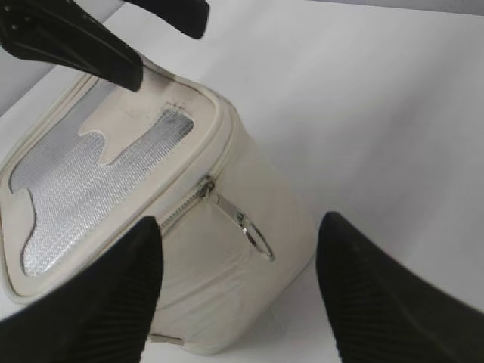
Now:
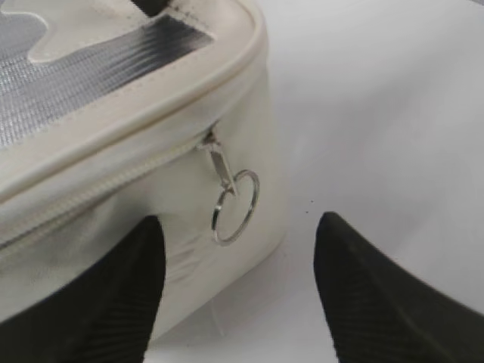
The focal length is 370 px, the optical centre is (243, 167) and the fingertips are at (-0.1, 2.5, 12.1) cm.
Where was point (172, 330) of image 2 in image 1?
[244, 334]
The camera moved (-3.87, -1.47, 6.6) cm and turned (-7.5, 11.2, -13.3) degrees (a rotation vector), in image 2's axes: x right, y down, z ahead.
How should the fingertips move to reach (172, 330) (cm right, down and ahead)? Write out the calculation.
In image 1: (244, 334)
Lens distortion: small
With the camera's turn undone = (244, 334) rotated by (7.5, -11.2, 13.3) degrees = (140, 270)
Shift in y = 270 − 330 = -60 px
Pixels from centre = 270 − 167 = 103 px
Depth = (focal length × move down − pixels from centre × move ahead) / shift = (370 × (-1.47) − 103 × 6.6) / (-60) = (-543.9 − 679.8) / (-60) = -1223.7 / (-60) = 20.4 cm
Right of the camera = (x − centre x) × depth / focal length = (172 − 243) × 20.4 / 370 = -3.9 cm
Down from the camera = (y − centre y) × depth / focal length = (330 − 167) × 20.4 / 370 = 9.0 cm
From the fingertips = (right, down, depth) − fingertips = (-3.9, 9.0, 20.4) − (-0.1, 2.5, 12.1) = (-3.8, 6.5, 8.3) cm
Between the fingers? no
